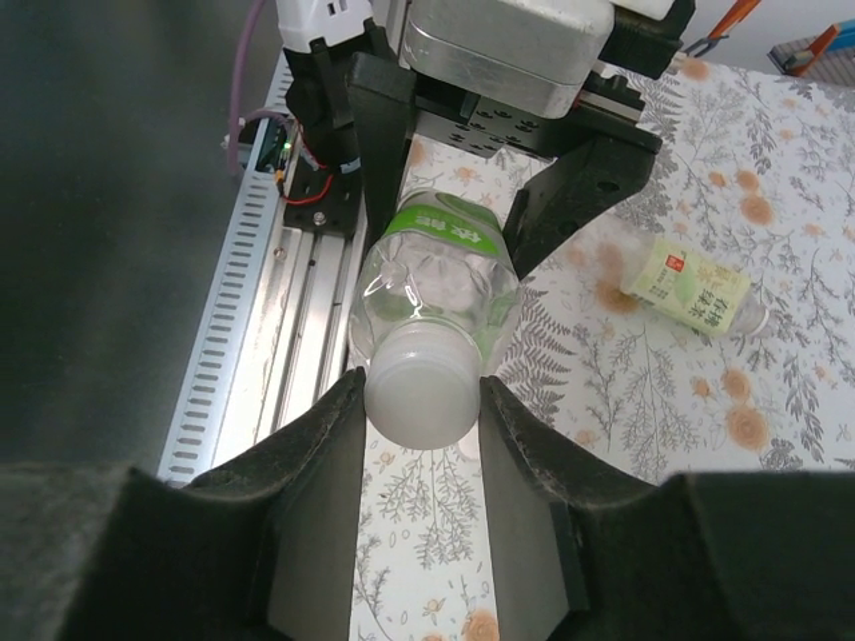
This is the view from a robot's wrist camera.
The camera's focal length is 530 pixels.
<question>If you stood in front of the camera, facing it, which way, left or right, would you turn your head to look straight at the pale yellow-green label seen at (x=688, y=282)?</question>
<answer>left</answer>
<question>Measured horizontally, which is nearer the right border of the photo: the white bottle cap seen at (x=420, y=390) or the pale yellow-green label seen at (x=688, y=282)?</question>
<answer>the pale yellow-green label</answer>
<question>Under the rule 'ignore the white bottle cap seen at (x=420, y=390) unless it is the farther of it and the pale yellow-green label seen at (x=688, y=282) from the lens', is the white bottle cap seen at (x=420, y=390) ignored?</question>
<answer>yes</answer>
